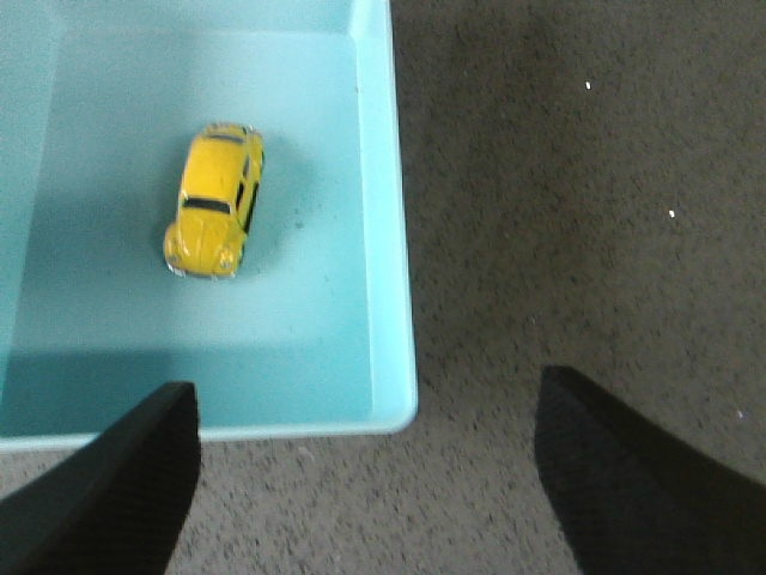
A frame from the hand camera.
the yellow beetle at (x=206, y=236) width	2in
